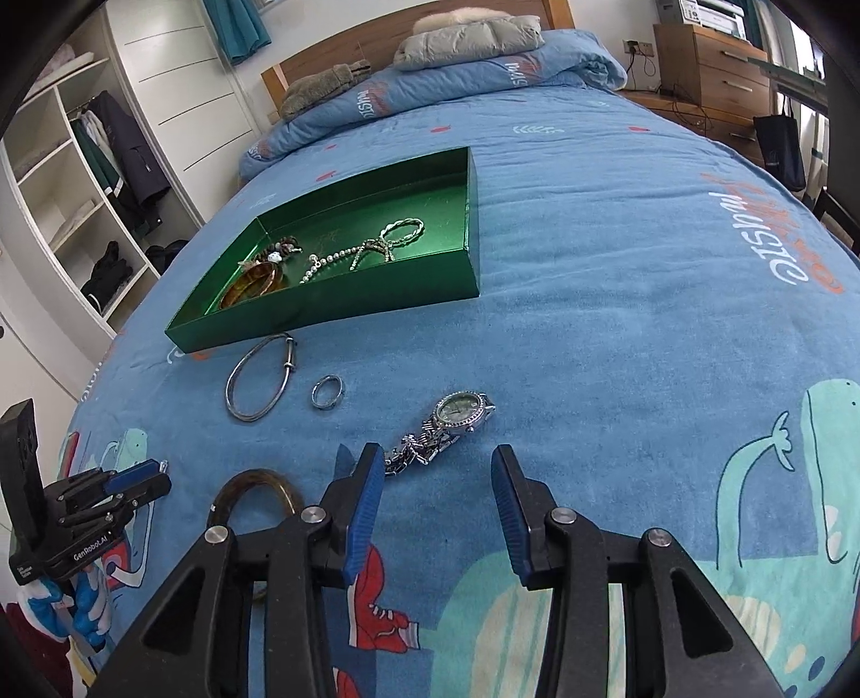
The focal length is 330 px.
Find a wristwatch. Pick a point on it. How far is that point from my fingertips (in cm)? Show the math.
Where the fingertips would meet: pixel (440, 457), depth ≈ 12.9 cm
Wristwatch: pixel (446, 430), depth ≈ 14.1 cm
Forward = object depth - fingertip depth = 14.1 - 12.9 = 1.2 cm
Right of the fingertips ≈ 0.3 cm
Down from the fingertips ≈ -0.9 cm
Straight-line distance = √(forward² + right² + down²) = √(1.2² + 0.3² + (-0.9)²) = 1.5 cm
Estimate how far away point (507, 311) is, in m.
0.178
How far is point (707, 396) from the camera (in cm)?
11.5
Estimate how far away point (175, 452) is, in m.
0.196
